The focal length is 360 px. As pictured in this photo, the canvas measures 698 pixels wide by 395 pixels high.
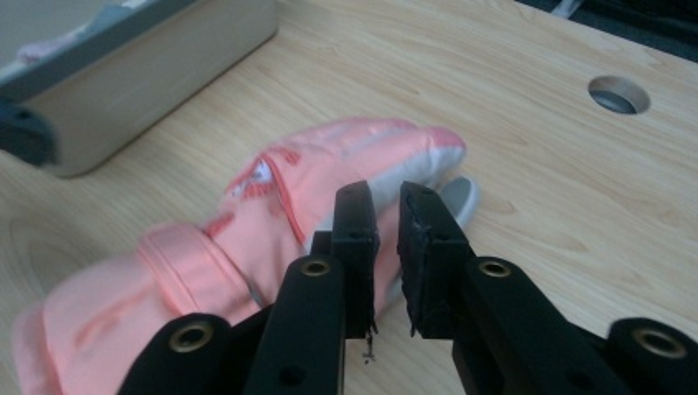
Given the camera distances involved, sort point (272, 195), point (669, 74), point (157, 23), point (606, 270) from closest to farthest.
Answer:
point (272, 195) → point (606, 270) → point (157, 23) → point (669, 74)

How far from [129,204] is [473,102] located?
285 millimetres

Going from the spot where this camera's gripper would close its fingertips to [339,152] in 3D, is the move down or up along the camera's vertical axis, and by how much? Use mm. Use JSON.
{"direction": "up", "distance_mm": 28}

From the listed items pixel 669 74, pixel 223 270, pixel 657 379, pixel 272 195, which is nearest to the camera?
pixel 657 379

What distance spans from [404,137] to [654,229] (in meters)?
0.20

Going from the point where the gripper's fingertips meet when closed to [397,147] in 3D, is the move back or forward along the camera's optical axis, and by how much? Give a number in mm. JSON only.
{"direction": "forward", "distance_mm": 58}

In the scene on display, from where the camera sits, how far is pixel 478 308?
0.215 feet

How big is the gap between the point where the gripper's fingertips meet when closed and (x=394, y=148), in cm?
6.6

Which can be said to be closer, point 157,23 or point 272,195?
point 272,195

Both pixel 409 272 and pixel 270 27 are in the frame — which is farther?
pixel 270 27

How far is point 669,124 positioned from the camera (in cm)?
29.2

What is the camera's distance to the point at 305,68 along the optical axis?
33.5 cm

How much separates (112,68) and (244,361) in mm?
256

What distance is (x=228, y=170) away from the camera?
0.894 ft

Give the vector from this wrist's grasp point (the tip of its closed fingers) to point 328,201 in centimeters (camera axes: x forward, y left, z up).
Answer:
(3.5, 1.7, 0.5)

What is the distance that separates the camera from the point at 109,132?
0.27m

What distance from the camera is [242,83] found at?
0.33 metres

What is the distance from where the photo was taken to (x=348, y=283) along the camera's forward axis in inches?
3.09

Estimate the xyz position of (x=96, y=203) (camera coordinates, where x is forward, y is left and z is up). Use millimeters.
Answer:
(258, 183, -5)

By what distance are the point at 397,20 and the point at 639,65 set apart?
233 mm

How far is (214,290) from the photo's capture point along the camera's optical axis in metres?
0.11

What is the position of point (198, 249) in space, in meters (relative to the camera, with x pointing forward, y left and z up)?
(0.127, 0.053, -0.019)

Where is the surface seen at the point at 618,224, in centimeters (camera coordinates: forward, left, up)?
(24.4, -18.5, -1.9)

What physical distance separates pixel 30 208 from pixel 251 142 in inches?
6.42

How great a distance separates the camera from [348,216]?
89 millimetres

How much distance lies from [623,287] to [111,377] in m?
0.27

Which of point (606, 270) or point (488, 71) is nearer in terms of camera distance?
point (606, 270)
